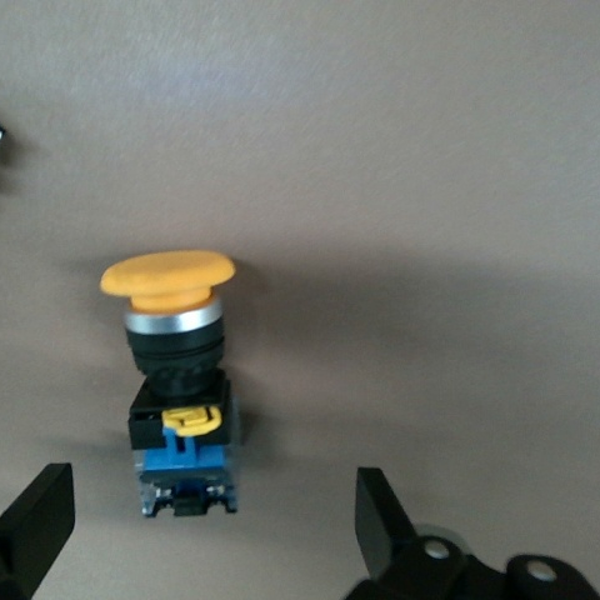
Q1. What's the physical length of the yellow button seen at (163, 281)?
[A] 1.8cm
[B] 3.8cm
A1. [B] 3.8cm

